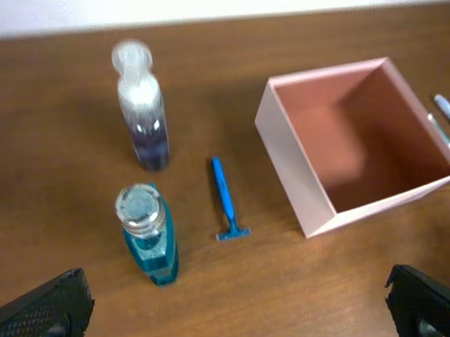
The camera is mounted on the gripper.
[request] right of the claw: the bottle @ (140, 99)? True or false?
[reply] False.
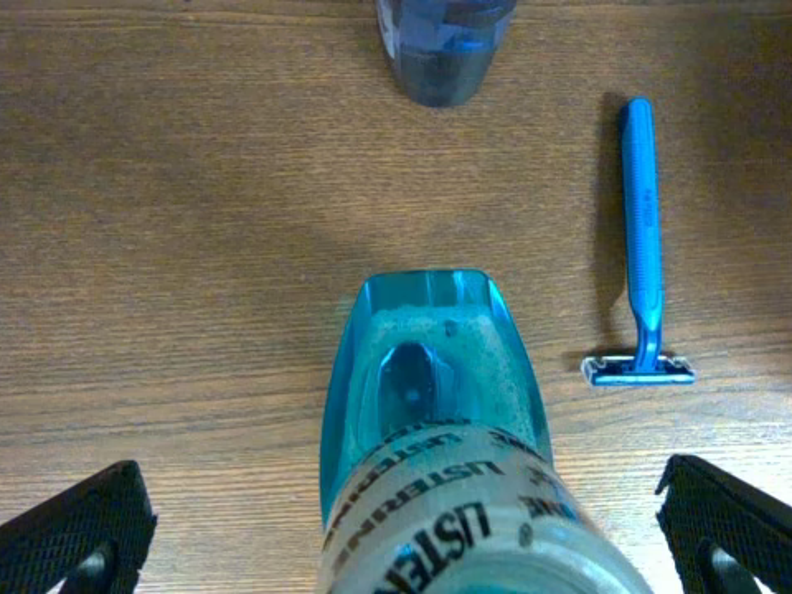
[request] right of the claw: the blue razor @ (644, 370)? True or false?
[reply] True.
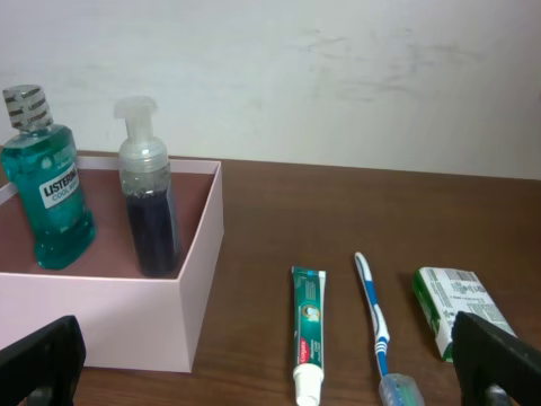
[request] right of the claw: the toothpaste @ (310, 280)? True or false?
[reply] True.
